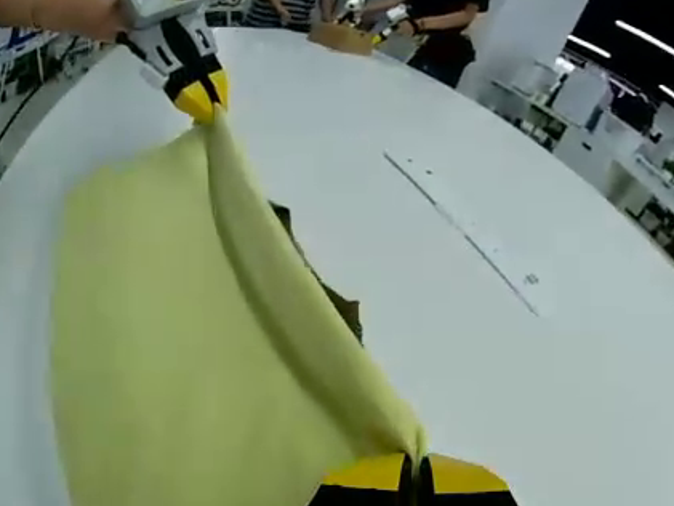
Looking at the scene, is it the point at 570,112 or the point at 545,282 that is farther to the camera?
the point at 570,112

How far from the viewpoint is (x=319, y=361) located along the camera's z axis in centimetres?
14.8

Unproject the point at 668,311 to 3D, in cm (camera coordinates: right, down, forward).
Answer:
(51.8, 7.6, 34.1)

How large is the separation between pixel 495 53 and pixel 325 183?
271.8 centimetres

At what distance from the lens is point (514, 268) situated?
316mm

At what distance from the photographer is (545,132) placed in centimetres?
241.4

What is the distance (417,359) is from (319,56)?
1.02 m

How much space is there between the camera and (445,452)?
0.17m

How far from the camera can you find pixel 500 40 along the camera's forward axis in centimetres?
213.8

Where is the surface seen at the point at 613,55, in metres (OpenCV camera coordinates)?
(4.078, -3.455, 3.399)

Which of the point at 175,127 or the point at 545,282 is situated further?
the point at 175,127

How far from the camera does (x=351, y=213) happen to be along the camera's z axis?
326 mm

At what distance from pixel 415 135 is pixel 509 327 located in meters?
0.39

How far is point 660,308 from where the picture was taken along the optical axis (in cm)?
34.1

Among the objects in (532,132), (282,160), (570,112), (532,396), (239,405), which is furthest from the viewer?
(532,132)

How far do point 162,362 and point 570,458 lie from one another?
26.4 cm

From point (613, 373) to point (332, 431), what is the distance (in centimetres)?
28.1

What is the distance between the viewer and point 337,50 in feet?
3.59

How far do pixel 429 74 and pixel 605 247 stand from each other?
1256 mm

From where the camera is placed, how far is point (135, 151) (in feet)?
1.16

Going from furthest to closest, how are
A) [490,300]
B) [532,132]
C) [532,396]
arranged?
[532,132], [490,300], [532,396]

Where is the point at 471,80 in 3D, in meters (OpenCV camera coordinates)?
(0.980, -1.410, 2.309)

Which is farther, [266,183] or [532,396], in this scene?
[266,183]
